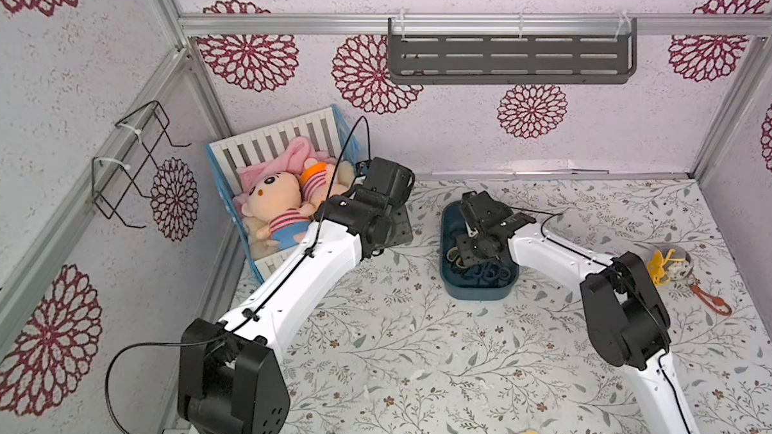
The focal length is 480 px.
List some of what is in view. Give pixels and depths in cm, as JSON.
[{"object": "pink plush doll", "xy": [269, 192], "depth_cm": 98.5}, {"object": "red orange small tool", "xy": [712, 301], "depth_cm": 100.9}]
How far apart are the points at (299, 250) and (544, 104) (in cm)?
78.9
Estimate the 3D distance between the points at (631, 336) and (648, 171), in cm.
79.1
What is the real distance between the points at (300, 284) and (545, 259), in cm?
36.4
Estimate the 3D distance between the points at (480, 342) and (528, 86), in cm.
59.2
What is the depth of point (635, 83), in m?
1.11
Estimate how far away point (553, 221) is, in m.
1.16
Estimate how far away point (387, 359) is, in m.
0.93
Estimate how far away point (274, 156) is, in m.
1.10
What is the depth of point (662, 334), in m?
0.63
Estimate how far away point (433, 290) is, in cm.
102.8
